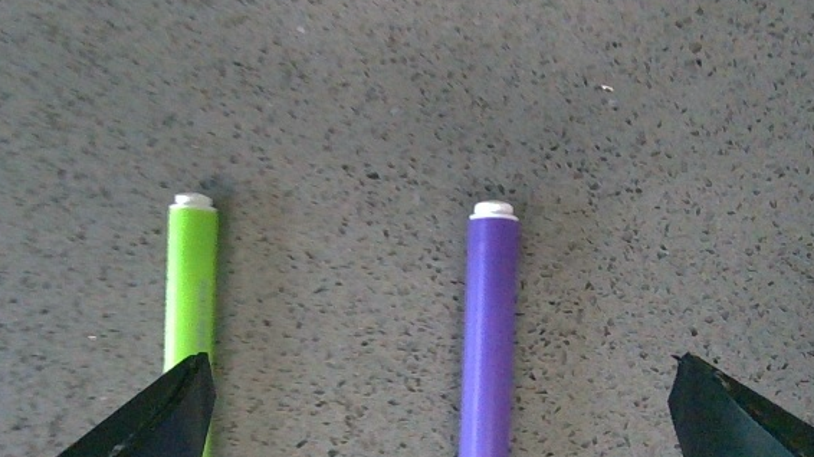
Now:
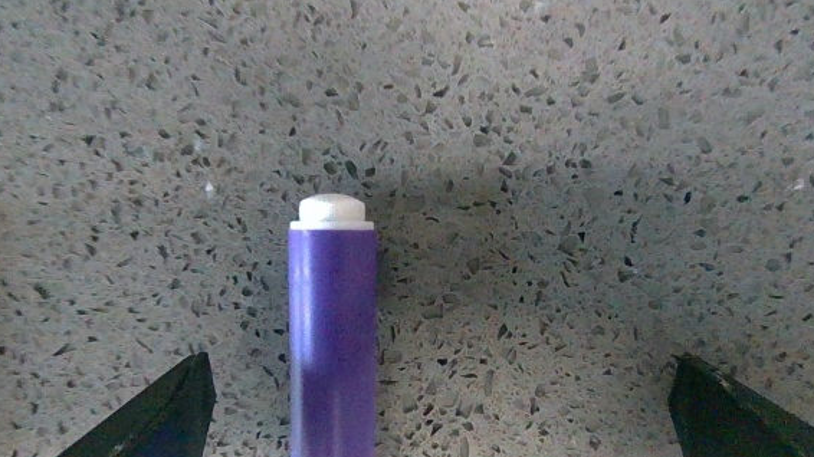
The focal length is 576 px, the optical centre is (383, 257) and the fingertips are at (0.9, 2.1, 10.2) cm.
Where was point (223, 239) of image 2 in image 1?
[423, 227]
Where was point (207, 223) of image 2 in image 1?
[413, 217]
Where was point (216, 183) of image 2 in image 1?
[421, 195]
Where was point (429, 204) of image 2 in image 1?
[546, 211]
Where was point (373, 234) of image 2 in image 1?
[517, 224]
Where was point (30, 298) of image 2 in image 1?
[302, 258]
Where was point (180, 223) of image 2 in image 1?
[398, 217]
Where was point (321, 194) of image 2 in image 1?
[486, 201]
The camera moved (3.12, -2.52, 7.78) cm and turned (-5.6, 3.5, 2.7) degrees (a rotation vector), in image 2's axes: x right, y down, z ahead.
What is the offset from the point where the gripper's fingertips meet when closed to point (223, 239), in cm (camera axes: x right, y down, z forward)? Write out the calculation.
In image 1: (423, 227)
Lens distortion: small
Corrected for the turn = (423, 227) rotated by (5.6, -3.5, -2.7) degrees = (385, 169)
Disparity in x = 385 − 223 = 162 px
Pixels from centre = 385 − 383 = 2 px
Depth = (focal length × move right − pixels from centre × move ahead) ÷ disparity = (576 × 3.12 − 2 × 7.78) ÷ 162 = (1797.12 − 15.56) ÷ 162 = 1781.56 ÷ 162 = 11.0 cm
Right of the camera = (x − centre x) × depth ÷ focal length = (223 − 383) × 11.0 ÷ 576 = -3.1 cm
Down from the camera = (y − centre y) × depth ÷ focal length = (239 − 257) × 11.0 ÷ 576 = -0.3 cm
From the fingertips = (right, down, depth) − fingertips = (-3.1, -0.3, 11.0) − (0.9, 2.1, 10.2) = (-4.0, -2.4, 0.8) cm
Between the fingers? no
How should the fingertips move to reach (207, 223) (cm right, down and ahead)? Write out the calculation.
In image 1: (413, 217)
Lens distortion: small
Corrected for the turn = (413, 217) rotated by (5.6, -3.5, -2.7) degrees = (375, 159)
Disparity in x = 375 − 207 = 168 px
Pixels from centre = 375 − 383 = -8 px
Depth = (focal length × move right − pixels from centre × move ahead) ÷ disparity = (576 × 3.12 − (-8) × 7.78) ÷ 168 = (1797.12 − (-62.24)) ÷ 168 = 1859.36 ÷ 168 = 11.1 cm
Right of the camera = (x − centre x) × depth ÷ focal length = (207 − 383) × 11.1 ÷ 576 = -3.4 cm
Down from the camera = (y − centre y) × depth ÷ focal length = (223 − 257) × 11.1 ÷ 576 = -0.7 cm
From the fingertips = (right, down, depth) − fingertips = (-3.4, -0.7, 11.1) − (0.9, 2.1, 10.2) = (-4.3, -2.8, 0.9) cm
Between the fingers? no
